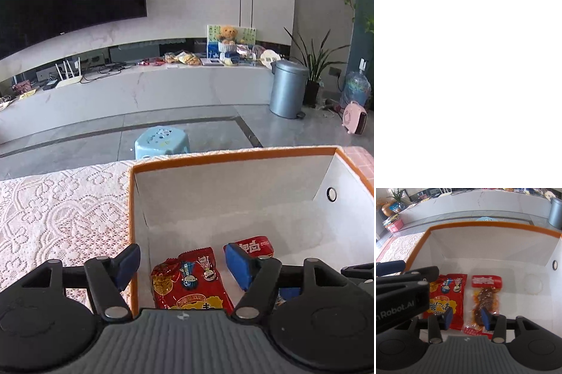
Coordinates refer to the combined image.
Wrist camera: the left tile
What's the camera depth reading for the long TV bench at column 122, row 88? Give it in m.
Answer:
roughly 1.38 meters
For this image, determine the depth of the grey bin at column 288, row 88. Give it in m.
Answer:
roughly 1.33 meters
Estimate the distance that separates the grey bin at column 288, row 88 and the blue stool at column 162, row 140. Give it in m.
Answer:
roughly 1.01 meters
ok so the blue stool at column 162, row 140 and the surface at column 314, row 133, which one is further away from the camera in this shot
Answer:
the surface at column 314, row 133
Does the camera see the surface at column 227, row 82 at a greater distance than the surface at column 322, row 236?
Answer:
yes
